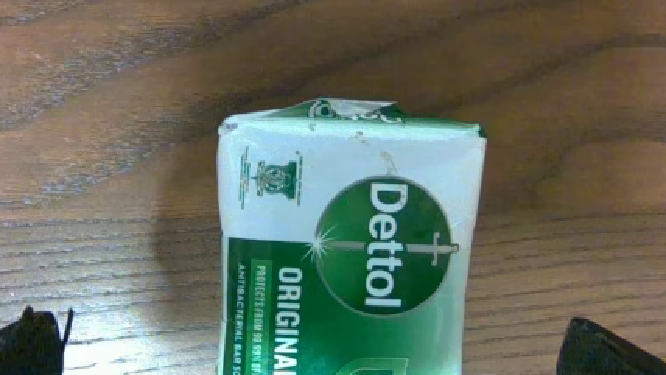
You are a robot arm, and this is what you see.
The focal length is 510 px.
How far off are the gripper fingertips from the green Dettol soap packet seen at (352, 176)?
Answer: 35 mm.
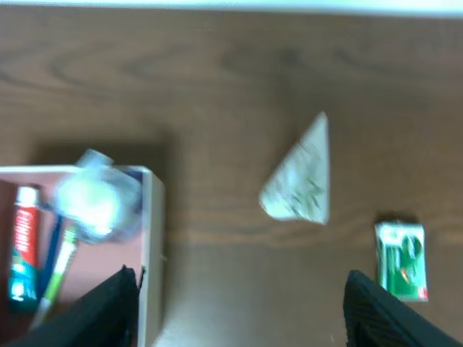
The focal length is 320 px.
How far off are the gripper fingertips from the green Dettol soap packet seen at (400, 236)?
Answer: 360 mm.
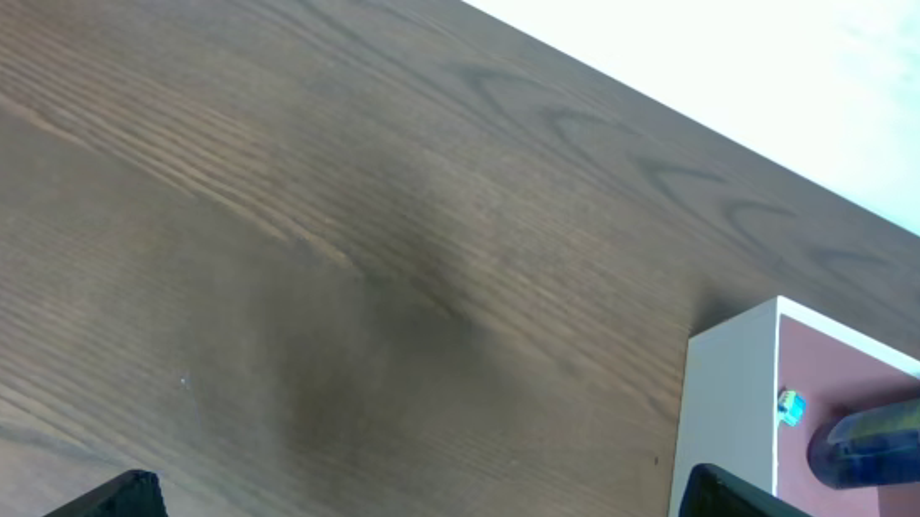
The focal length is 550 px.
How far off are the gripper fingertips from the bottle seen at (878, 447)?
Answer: 428 mm.
